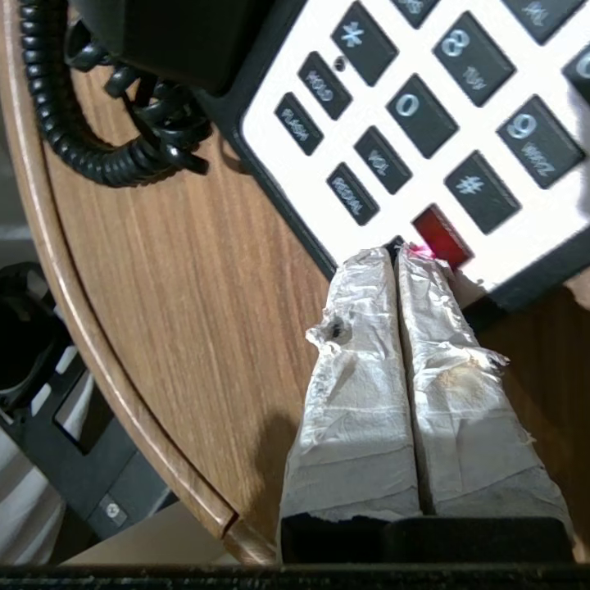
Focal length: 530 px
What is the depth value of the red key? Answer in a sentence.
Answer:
The scene depth at the red key is 11.6 cm.
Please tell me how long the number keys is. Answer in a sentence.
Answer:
A ruler laid along the number keys would read about 1.4 cm.
